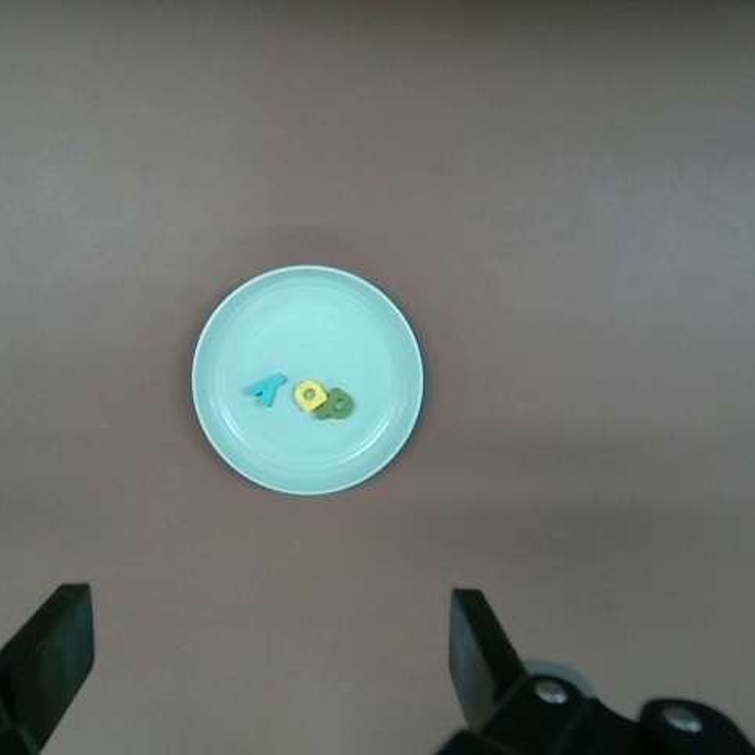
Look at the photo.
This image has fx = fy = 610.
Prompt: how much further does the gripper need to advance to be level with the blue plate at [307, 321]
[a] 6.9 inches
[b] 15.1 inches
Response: [b] 15.1 inches

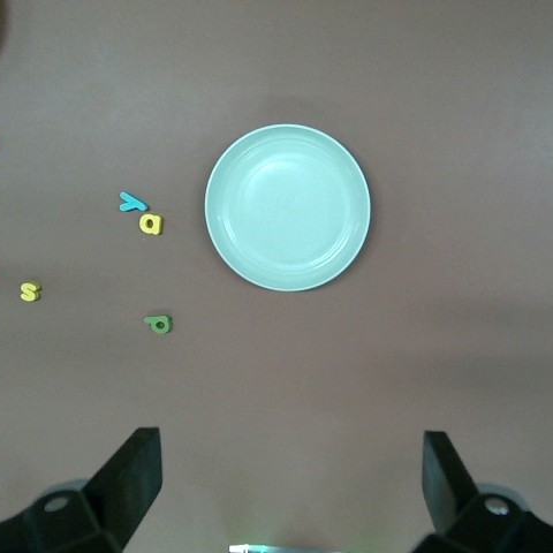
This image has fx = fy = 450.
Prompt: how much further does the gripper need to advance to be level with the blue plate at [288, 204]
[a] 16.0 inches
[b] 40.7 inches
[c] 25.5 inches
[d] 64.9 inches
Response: [a] 16.0 inches

